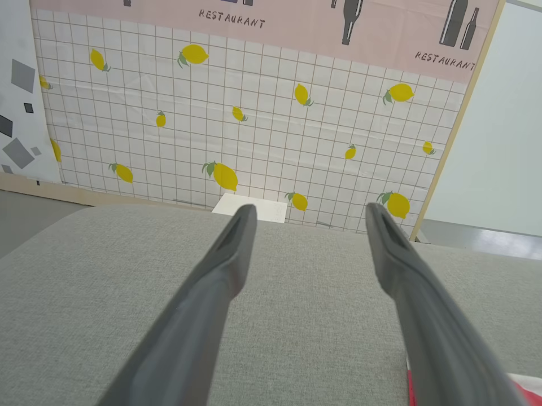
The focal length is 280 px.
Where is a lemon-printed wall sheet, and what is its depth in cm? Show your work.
Location: (221, 114)
Edge pixels: (43, 95), (439, 158)
Size in the image = √((439 - 43)² + (158 - 95)²) = 401 px
Physical size ≈ 123.4 cm
Distance from the camera = focal length · physical size / size in the image = 280 · 123.4 / 401 = 86.2 cm
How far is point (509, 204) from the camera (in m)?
1.121
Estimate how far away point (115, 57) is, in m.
0.759
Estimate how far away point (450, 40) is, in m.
0.728
